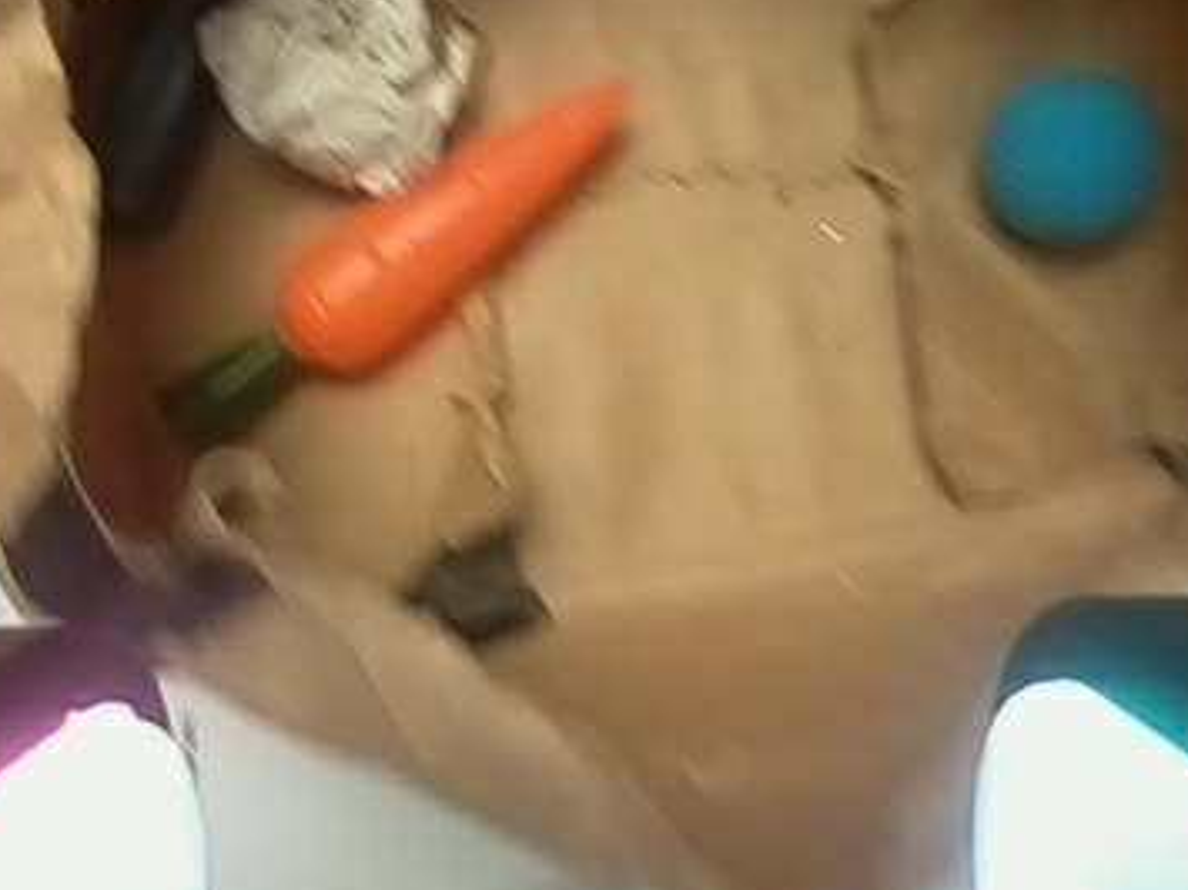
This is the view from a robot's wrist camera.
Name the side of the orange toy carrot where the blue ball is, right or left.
right
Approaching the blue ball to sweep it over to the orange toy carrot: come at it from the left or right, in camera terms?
right
